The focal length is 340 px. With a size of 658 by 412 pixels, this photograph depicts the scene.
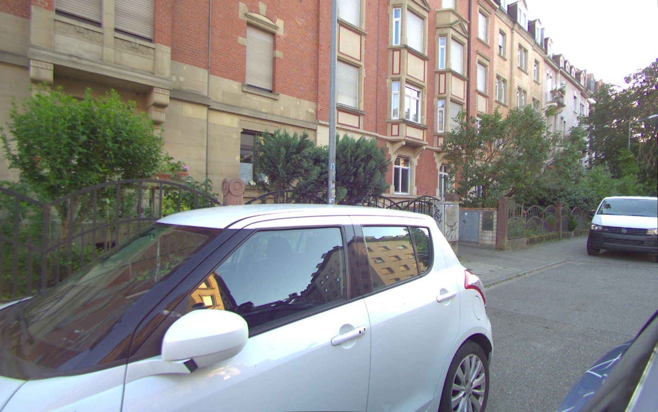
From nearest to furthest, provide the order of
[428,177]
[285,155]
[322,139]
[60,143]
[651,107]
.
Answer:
1. [60,143]
2. [285,155]
3. [322,139]
4. [428,177]
5. [651,107]

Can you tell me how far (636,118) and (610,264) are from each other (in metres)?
29.4

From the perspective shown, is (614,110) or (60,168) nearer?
(60,168)

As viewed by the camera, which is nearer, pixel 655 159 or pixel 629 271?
pixel 629 271

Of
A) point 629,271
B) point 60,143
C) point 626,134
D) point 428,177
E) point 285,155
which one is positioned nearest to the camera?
point 60,143

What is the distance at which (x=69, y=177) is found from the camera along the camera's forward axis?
12.6 ft

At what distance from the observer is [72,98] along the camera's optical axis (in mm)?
3886

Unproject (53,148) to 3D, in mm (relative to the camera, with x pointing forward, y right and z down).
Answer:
(3581, -2855, -545)

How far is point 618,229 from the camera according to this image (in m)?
10.4

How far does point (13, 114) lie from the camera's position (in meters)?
3.71

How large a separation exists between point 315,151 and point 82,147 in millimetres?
3546

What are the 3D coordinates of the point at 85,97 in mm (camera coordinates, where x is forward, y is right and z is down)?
(3858, -2708, -1142)

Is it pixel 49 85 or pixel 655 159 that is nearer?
pixel 49 85

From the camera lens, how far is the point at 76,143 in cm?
376

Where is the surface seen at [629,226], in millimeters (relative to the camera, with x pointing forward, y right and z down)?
(10238, 9156, 712)

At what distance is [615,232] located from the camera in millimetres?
10413

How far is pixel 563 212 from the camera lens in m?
17.2

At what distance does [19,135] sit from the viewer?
12.0 feet

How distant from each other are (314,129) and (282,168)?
27.3ft

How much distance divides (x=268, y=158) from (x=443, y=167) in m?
16.8

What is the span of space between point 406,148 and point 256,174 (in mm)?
12942

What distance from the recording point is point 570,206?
62.3 feet

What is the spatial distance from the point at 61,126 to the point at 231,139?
7.83m
